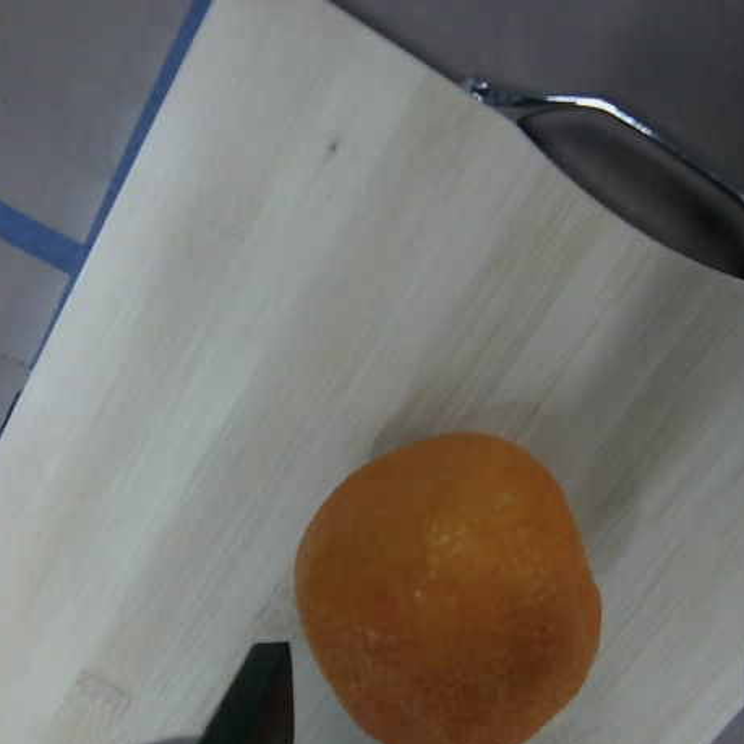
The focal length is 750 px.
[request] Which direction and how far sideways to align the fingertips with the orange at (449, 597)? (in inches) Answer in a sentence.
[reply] The TCP must translate sideways to align with the orange at (449, 597), by 0.5 inches to the left.
